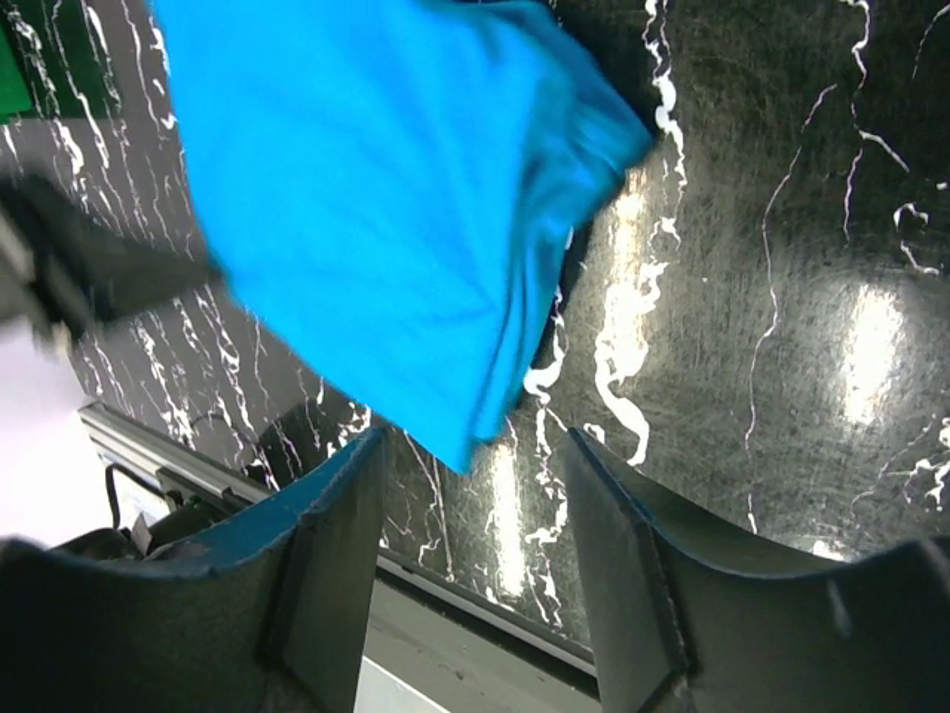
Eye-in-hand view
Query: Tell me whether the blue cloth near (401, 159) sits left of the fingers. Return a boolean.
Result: True
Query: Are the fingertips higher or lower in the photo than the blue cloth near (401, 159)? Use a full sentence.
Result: The fingertips are lower in the photo.
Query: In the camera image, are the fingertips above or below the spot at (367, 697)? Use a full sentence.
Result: In the camera image, the fingertips are above the spot at (367, 697).
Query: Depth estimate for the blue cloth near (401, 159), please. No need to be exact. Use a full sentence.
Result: Along the camera's viewing axis, the blue cloth near (401, 159) is 23 cm out.
